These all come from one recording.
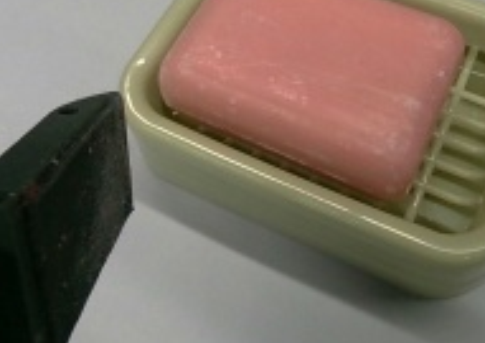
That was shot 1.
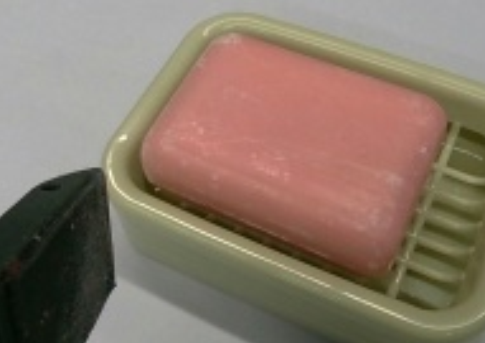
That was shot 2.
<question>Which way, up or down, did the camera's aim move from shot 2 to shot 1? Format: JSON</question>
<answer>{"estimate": "down"}</answer>
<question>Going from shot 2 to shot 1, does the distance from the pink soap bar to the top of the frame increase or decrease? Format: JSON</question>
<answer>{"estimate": "decrease"}</answer>
